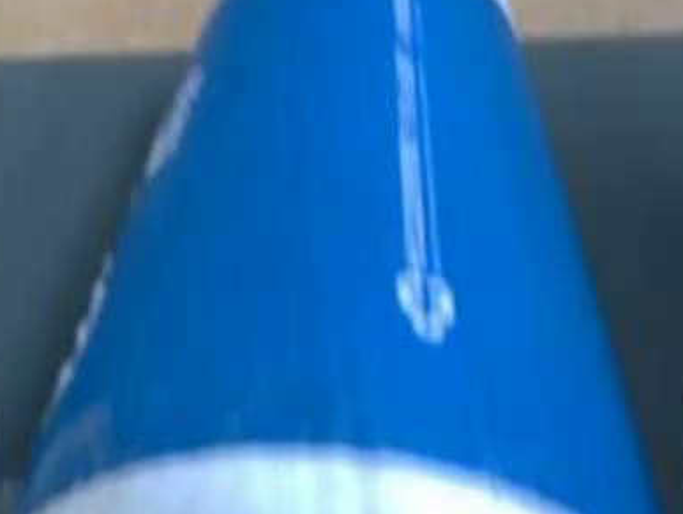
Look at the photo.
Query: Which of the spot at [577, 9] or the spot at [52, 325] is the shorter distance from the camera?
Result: The spot at [52, 325]
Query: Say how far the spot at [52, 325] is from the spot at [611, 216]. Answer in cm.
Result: 12.1 cm
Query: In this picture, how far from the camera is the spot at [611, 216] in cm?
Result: 19.8 cm
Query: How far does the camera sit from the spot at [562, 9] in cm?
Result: 22.8 cm
